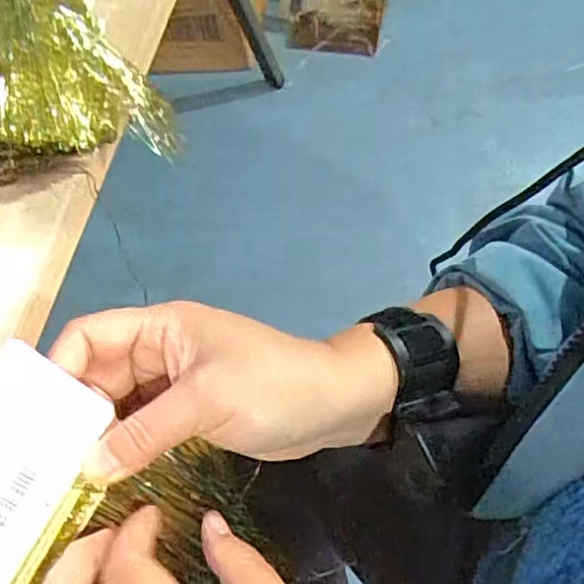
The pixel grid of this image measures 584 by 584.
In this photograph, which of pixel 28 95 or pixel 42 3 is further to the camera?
pixel 42 3

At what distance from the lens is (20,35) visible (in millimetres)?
539

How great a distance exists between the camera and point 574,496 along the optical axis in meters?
0.238

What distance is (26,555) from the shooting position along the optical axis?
0.253m

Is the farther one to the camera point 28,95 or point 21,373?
point 28,95

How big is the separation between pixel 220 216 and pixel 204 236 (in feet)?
0.223

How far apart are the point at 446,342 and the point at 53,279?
29.2cm

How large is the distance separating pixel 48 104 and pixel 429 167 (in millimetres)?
1212

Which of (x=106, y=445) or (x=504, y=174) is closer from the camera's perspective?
(x=106, y=445)

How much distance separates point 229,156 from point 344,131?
12.06 inches

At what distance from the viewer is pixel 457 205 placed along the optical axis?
1539 millimetres

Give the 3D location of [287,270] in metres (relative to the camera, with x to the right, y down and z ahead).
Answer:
(-0.012, -0.045, 1.503)

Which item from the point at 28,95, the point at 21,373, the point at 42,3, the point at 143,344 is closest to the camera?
the point at 21,373

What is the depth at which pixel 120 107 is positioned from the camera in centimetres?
56.4

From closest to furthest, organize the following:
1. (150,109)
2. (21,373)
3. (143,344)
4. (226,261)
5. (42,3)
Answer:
(21,373)
(143,344)
(42,3)
(150,109)
(226,261)

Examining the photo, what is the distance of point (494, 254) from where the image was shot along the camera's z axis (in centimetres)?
36.0

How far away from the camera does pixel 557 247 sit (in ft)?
1.150

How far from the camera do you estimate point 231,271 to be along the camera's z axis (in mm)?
1477

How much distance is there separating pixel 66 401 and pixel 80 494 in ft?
0.129

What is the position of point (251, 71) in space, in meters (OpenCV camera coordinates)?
(-0.116, -0.615, 1.949)

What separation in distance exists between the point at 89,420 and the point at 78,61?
0.377m

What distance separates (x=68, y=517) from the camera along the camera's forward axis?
0.259 metres

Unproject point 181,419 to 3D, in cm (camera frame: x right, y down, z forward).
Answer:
(-4.5, 5.2, 26.3)
